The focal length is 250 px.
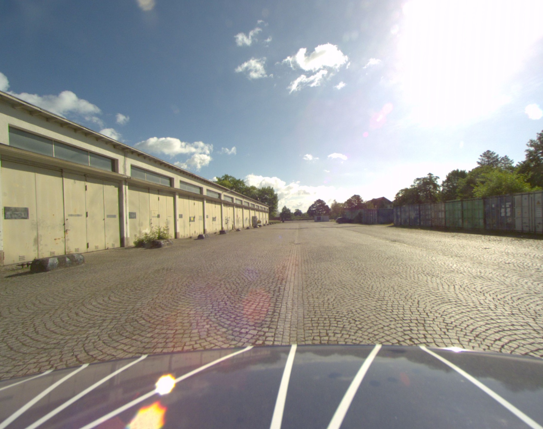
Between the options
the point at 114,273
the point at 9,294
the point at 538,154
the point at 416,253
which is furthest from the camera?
the point at 538,154

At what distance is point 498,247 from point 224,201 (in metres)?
27.4

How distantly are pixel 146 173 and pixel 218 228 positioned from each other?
14.3m

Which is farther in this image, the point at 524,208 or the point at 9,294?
the point at 524,208

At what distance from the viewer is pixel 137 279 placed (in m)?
7.29

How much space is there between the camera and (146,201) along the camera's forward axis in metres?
16.9

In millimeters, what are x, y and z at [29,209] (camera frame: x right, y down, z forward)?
(-8743, -174, 10030)

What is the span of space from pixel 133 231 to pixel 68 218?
13.6 feet

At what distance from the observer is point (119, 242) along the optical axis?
566 inches

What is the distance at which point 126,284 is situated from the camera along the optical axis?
682 centimetres

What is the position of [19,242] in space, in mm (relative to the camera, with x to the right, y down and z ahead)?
(-8745, 1010, 9659)

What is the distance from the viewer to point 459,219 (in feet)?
66.4

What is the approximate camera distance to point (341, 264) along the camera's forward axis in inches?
341

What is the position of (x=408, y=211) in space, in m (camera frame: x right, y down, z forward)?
(17.36, -0.35, 29.80)

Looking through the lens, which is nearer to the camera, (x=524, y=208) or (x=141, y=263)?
(x=141, y=263)

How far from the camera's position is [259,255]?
11.5 m

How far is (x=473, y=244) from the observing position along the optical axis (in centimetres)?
1232

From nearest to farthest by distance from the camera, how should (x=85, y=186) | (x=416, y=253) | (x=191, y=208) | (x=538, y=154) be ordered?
(x=416, y=253), (x=85, y=186), (x=191, y=208), (x=538, y=154)

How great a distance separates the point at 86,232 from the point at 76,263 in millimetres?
4151

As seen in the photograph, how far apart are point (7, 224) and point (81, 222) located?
283cm

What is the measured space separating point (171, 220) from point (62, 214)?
29.0 feet

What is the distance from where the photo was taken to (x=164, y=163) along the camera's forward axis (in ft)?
60.3

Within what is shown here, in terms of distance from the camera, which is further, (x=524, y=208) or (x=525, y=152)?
(x=525, y=152)
